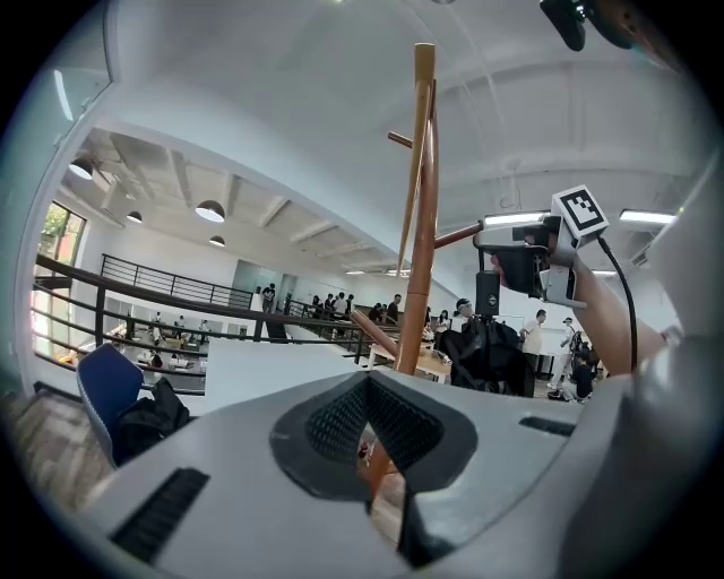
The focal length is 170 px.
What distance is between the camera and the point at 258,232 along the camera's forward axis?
5.403 m

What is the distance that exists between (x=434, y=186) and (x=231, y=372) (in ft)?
3.543

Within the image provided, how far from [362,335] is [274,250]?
17.315ft

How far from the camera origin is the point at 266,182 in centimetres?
132.6

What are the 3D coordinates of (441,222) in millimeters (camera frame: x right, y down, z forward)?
(1890, -1612, 3811)

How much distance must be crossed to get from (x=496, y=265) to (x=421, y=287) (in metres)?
0.133

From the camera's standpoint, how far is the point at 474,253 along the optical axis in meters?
4.764

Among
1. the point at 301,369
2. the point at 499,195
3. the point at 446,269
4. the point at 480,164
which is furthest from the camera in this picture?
the point at 446,269

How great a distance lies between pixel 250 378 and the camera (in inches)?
27.48

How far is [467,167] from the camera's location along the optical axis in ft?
7.284

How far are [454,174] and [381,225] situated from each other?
166.9 cm

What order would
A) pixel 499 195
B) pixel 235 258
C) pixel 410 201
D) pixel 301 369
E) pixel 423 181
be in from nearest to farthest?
pixel 410 201
pixel 423 181
pixel 301 369
pixel 499 195
pixel 235 258

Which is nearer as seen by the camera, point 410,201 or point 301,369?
point 410,201

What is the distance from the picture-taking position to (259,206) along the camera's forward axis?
4487mm

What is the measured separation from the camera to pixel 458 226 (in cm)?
377.2

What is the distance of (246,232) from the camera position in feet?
16.774

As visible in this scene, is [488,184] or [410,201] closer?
[410,201]

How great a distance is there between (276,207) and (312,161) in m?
3.499

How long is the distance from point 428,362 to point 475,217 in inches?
132.96

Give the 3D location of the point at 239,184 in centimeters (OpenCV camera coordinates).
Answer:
(-326.1, -270.6, 347.9)

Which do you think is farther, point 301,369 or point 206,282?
point 206,282

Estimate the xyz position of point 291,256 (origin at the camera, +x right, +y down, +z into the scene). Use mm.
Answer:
(-2805, -1237, 6236)

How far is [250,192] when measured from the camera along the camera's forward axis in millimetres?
3841
